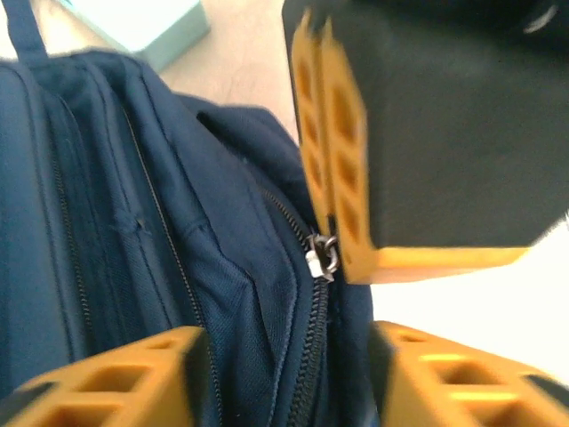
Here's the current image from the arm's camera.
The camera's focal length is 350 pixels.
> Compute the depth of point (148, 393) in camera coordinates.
about 6.1 cm
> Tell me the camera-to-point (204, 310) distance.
about 14.9 cm
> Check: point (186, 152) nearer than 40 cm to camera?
yes
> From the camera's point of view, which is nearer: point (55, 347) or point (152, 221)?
point (55, 347)
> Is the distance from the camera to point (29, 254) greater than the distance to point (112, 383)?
yes
